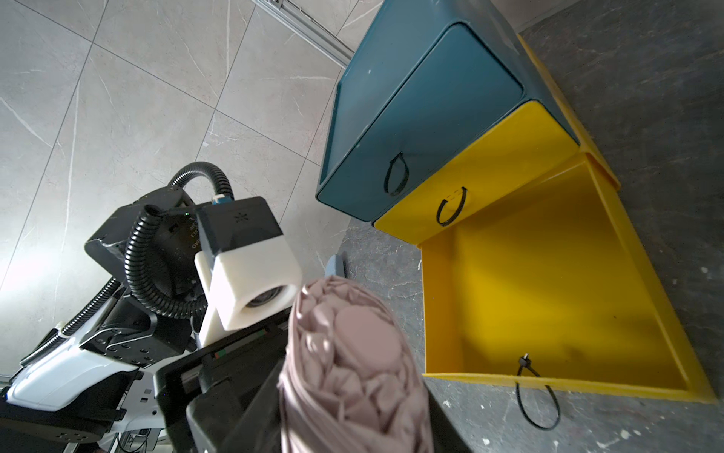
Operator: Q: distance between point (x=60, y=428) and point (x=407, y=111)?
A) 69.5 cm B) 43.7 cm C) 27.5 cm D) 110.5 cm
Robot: B) 43.7 cm
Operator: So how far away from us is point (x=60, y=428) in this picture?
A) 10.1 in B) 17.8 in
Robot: A) 10.1 in
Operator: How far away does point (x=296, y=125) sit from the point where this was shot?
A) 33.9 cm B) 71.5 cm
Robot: B) 71.5 cm
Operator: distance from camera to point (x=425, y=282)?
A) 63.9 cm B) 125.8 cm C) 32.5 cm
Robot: C) 32.5 cm
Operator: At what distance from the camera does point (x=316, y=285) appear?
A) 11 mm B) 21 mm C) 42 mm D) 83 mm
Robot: D) 83 mm
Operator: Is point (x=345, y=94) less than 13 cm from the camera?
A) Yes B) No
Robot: B) No
